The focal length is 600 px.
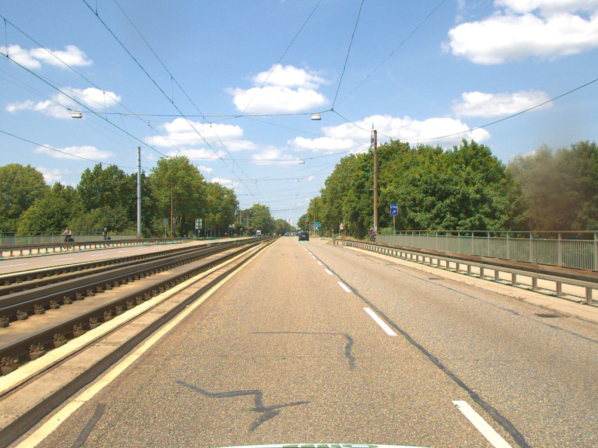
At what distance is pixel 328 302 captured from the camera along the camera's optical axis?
40.3 feet

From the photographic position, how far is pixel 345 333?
8.65m

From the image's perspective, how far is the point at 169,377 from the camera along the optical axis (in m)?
6.27

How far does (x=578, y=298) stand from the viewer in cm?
1263

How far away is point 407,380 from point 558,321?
209 inches

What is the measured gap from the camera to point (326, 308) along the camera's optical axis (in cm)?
1137

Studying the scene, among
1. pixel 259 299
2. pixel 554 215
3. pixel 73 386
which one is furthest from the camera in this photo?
pixel 554 215

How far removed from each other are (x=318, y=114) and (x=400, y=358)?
28.5 meters

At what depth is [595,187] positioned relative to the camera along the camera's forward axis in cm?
6603

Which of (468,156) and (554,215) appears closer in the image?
(468,156)

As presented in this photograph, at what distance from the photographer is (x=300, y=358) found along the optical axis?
699 cm

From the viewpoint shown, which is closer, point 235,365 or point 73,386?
point 73,386

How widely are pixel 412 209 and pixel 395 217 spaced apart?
30.0 ft

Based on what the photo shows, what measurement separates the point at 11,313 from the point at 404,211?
46848 mm

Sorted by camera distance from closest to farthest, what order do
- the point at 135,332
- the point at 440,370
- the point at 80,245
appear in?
the point at 440,370
the point at 135,332
the point at 80,245

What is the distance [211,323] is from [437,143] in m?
61.1

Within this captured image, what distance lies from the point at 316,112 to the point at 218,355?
28391 millimetres

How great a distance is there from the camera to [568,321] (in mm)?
10114

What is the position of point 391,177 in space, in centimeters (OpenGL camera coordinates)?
(974, 465, -6381)

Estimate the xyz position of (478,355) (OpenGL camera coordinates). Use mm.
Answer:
(2183, -1522, -7330)

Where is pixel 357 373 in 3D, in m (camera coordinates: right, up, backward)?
(0.61, -1.48, -6.27)

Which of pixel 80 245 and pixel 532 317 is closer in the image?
pixel 532 317

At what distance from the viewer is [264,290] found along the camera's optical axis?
14664 mm
